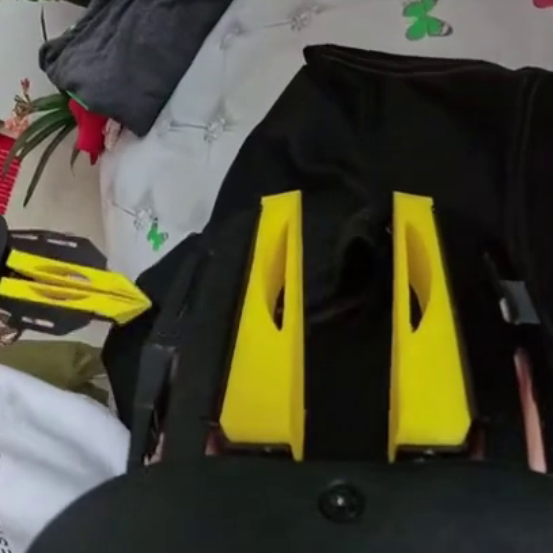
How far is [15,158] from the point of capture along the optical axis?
133.8cm

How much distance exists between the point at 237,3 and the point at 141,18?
14.0 cm

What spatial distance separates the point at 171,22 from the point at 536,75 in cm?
48.0

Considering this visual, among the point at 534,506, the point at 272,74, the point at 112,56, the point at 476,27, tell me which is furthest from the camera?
the point at 112,56

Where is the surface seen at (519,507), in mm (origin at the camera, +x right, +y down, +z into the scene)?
(33, 36, 44)

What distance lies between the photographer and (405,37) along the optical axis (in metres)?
0.250

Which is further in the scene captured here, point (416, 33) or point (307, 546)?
point (416, 33)

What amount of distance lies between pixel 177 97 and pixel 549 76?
0.473 meters

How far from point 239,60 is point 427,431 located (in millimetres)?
447

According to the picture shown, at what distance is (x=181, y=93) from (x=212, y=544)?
54.0 cm

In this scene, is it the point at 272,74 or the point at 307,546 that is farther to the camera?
the point at 272,74

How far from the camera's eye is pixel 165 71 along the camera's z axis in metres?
0.475

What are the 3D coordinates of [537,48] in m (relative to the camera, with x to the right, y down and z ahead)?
(0.167, -0.142, 0.178)

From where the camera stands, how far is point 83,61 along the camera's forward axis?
1.538ft

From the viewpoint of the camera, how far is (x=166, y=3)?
43.7cm

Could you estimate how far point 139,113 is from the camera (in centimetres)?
49.1

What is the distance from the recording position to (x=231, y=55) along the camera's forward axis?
1.371 ft

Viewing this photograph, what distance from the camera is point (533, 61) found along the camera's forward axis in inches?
7.08

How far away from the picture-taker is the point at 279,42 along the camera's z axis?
1.173 ft

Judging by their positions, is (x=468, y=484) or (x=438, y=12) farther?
(x=438, y=12)

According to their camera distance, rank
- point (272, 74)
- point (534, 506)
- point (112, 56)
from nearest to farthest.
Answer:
point (534, 506)
point (272, 74)
point (112, 56)

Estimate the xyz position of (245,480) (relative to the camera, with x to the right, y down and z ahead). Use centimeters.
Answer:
(-0.5, 3.1, 5.4)

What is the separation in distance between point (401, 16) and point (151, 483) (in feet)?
1.108
